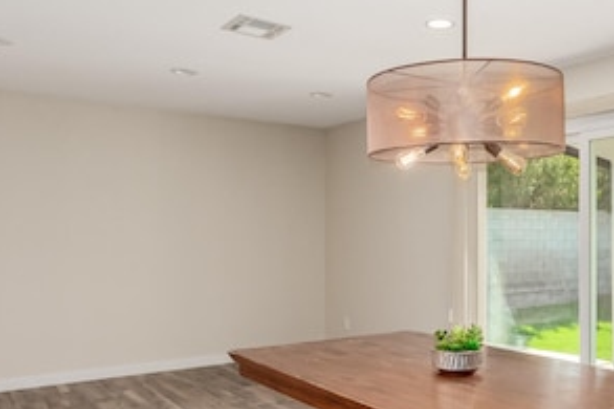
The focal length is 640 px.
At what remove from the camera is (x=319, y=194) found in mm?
7263

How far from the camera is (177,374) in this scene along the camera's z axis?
6229 millimetres

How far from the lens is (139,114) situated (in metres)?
6.40

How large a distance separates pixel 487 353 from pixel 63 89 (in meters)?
4.32

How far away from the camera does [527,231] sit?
15.5 feet

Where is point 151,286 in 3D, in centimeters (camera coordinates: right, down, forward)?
(-142, 79, 639)

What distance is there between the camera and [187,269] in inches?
259

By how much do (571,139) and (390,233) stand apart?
90.9 inches

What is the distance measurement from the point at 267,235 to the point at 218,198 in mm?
654

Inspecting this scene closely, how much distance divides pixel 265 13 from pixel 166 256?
3.45 metres

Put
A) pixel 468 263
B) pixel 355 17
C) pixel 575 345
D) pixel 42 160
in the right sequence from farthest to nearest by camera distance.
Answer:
pixel 42 160
pixel 468 263
pixel 575 345
pixel 355 17

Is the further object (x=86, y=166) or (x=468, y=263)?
(x=86, y=166)

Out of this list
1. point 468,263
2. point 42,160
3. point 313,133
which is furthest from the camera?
point 313,133

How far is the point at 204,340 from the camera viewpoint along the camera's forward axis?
6606 millimetres

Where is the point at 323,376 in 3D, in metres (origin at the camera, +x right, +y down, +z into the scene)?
(0.07, 0.67, 2.46)

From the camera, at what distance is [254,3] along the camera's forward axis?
3434 mm

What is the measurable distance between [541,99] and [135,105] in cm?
483

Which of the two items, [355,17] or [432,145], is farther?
[355,17]

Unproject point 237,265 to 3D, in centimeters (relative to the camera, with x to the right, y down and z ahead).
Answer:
(-67, 64, 681)

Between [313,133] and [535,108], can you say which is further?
[313,133]

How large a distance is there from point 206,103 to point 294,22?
99.7 inches

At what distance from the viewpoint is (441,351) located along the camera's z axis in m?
2.47

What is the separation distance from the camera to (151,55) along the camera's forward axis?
454 centimetres
